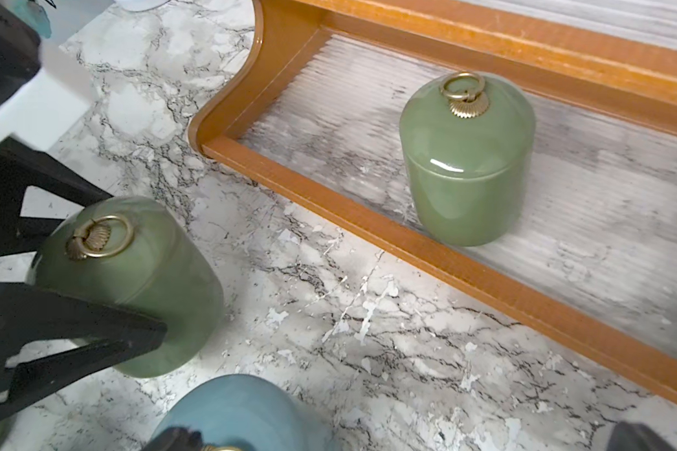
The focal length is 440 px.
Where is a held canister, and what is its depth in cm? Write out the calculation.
Position in the image: (131, 284)
Edge pixels: (70, 217), (201, 348)
Span in pixels = sqrt((201 - 70)**2 + (348 - 217)**2) = 185 px
Physical span ~ 9.6 cm
Depth = focal length * physical span / span in pixels = 440 * 9.6 / 185 = 22.8 cm
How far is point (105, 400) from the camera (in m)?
0.285
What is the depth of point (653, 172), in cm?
30.5
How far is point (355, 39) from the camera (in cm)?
43.5
